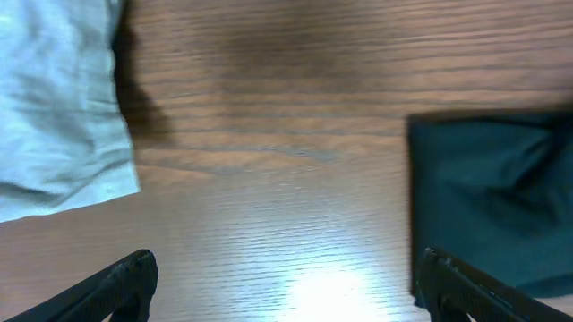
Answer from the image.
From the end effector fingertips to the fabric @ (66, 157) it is 16.3 cm.
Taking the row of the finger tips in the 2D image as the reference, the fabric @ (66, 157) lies above it.
